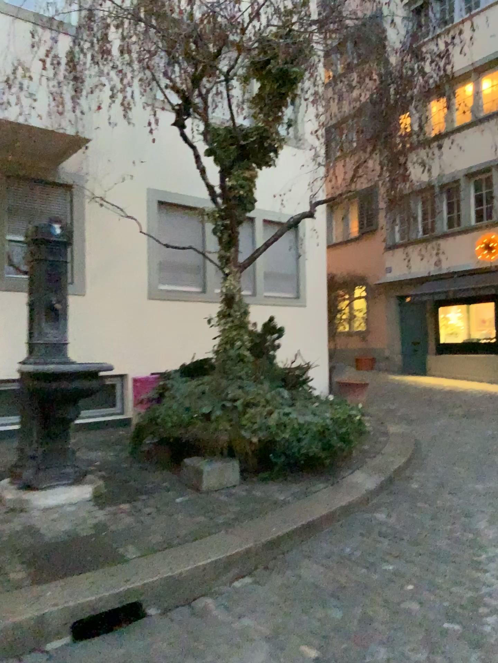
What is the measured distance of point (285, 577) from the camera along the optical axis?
311 cm

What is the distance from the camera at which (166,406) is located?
4.93 meters

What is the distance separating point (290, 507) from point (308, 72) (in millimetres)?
2950

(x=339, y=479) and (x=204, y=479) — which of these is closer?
(x=204, y=479)

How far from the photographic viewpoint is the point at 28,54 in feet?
11.8

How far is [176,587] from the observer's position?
299 centimetres

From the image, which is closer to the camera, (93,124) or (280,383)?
(93,124)

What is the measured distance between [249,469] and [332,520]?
101 centimetres

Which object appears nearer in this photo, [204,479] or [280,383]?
[204,479]

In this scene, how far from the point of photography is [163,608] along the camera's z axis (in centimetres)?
280

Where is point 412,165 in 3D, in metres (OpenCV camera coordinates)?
(1.27, -1.22, 4.25)

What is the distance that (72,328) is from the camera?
4977mm

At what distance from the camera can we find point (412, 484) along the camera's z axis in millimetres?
4656

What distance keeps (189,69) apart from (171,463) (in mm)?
3216

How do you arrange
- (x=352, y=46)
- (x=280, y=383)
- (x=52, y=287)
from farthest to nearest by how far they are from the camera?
1. (x=280, y=383)
2. (x=52, y=287)
3. (x=352, y=46)

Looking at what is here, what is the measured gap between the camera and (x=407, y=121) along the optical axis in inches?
164

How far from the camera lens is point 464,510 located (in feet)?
13.5

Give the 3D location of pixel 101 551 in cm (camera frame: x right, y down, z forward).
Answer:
(-82, 127, 306)

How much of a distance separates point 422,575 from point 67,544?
201 cm

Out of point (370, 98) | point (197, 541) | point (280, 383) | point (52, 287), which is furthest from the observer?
point (280, 383)

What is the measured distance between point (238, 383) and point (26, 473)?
1.84 metres

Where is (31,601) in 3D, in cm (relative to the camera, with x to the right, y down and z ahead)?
(-102, 131, 261)

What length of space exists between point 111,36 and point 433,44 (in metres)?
2.09
